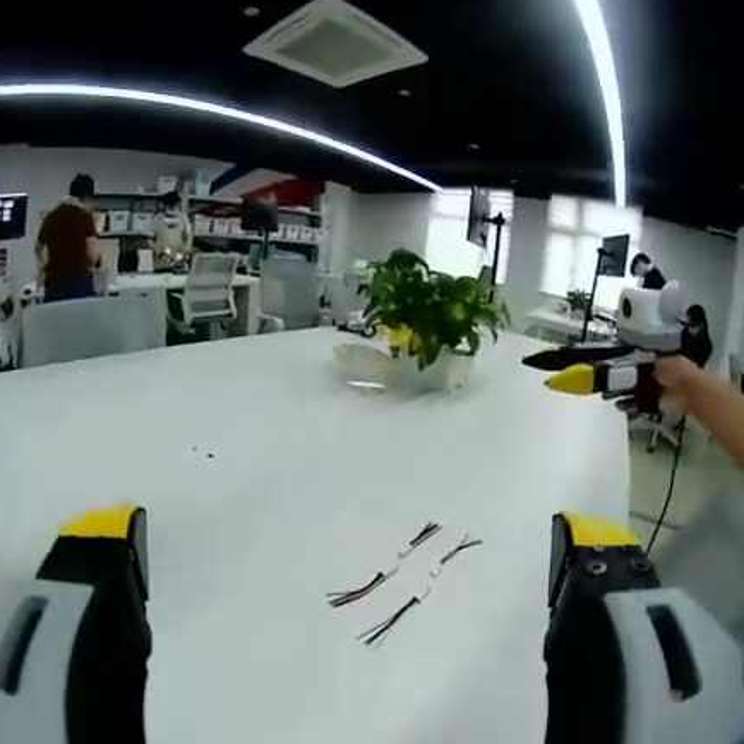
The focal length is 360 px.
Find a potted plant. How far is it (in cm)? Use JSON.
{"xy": [434, 314], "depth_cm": 82.1}
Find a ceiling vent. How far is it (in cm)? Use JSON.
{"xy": [331, 42], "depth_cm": 183.0}
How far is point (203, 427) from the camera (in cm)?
59.0
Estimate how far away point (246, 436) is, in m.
0.588
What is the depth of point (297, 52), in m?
1.981
